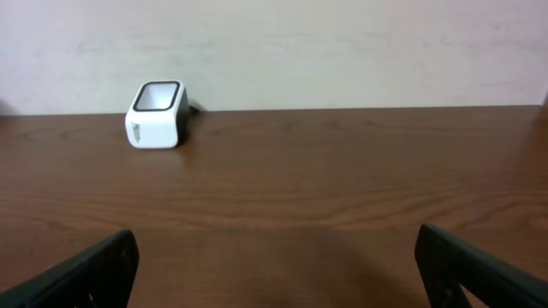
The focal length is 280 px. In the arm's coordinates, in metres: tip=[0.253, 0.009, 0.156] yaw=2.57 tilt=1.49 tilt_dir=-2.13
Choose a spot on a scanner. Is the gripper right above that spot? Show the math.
Scanner: at (156, 115)
Going straight down, the gripper lands: below the image
Offset right in the image ≈ -0.198 m
Offset up in the image ≈ 0.359 m
Image right, in the arm's axes = (cos(yaw), sin(yaw)) = (cos(2.57), sin(2.57)) = (-0.841, 0.541)
Image up, in the arm's axes = (-sin(yaw), cos(yaw)) = (-0.541, -0.841)
Move = offset right × image right + offset up × image up = -0.198 × (-0.841, 0.541) + 0.359 × (-0.541, -0.841) = (-0.028, -0.409) m
Target = tip + move = (0.253, 0.009) + (-0.028, -0.409) = (0.225, -0.400) m
Distance to move = √((-0.028)² + (-0.409)²) = 0.410 m
Lined up (within 0.02 m)? 0.410 ≥ 0.02, so no
